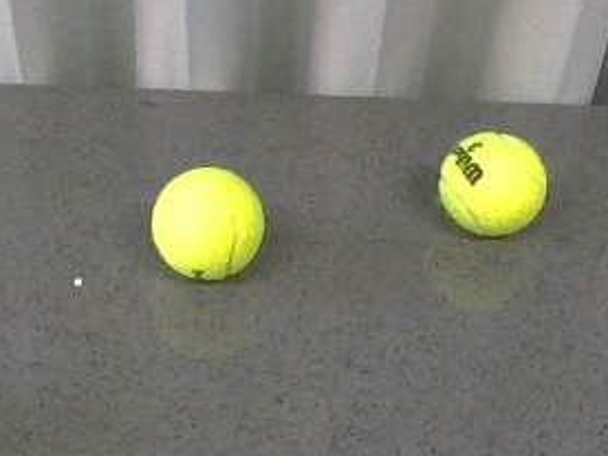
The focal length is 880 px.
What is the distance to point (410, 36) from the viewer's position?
0.724 meters

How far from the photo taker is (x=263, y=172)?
641mm

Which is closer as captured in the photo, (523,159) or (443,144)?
(523,159)

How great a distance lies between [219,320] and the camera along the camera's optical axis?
0.508m

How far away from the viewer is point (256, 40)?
2.379 feet

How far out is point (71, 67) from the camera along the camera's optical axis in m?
0.735

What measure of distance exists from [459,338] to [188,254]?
0.162 metres

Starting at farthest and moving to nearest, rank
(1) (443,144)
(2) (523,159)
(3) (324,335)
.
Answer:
(1) (443,144), (2) (523,159), (3) (324,335)

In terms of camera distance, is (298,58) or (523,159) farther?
(298,58)

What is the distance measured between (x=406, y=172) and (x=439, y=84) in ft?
0.467

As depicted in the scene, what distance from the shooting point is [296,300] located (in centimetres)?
52.9

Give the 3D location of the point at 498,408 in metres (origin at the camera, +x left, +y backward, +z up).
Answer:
(-0.100, -0.473, -0.093)

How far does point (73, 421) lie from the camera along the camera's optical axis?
43.8 centimetres

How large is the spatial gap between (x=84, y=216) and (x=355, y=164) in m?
0.208

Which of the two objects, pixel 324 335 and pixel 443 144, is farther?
pixel 443 144

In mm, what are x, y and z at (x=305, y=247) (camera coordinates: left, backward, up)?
(0, -572, -12)

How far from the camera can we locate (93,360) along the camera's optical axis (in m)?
0.472

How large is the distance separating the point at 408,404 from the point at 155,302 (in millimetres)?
155

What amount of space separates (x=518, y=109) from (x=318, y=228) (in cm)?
26.1

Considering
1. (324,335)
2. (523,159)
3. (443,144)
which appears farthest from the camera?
(443,144)

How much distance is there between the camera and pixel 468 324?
0.525 metres

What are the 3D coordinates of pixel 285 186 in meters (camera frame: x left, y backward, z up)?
(0.014, -0.630, 0.031)

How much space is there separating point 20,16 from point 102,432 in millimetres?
387
